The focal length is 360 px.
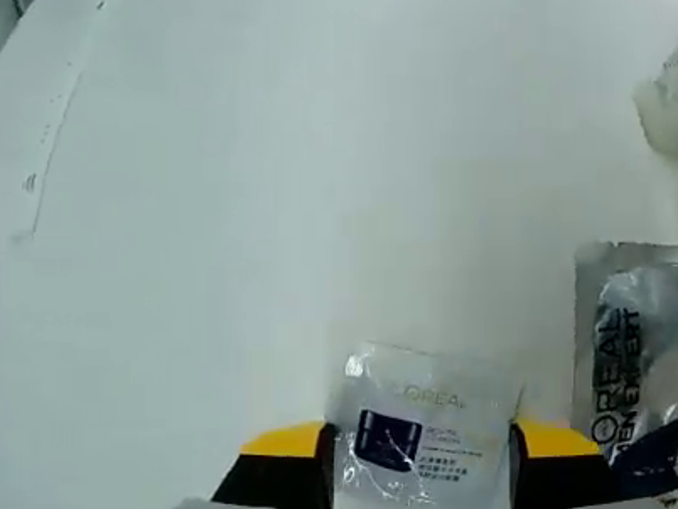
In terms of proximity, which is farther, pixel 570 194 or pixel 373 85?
pixel 373 85

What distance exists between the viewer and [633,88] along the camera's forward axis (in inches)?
4.63

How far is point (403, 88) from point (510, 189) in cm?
6.3

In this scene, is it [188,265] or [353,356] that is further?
[188,265]

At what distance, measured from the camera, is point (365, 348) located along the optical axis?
0.125m

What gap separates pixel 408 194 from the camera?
0.432ft

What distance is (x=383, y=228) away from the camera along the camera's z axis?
5.17 inches

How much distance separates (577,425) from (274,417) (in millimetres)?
118

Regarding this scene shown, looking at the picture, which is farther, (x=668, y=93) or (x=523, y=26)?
(x=523, y=26)

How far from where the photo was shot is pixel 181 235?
0.152 m

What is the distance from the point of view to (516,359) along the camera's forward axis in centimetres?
11.2

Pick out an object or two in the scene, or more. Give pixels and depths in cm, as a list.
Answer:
- dark blue label [388,439]: 11.7 cm
- white round table [290,147]: 14.7 cm

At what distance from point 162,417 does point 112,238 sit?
0.093 metres

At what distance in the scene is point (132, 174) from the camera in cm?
16.7

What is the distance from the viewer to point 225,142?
155 mm

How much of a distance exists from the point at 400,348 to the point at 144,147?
166 mm

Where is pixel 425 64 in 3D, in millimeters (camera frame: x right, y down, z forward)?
(35, -86, 141)

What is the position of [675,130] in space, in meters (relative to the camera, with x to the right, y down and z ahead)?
(0.137, -0.056, 0.093)
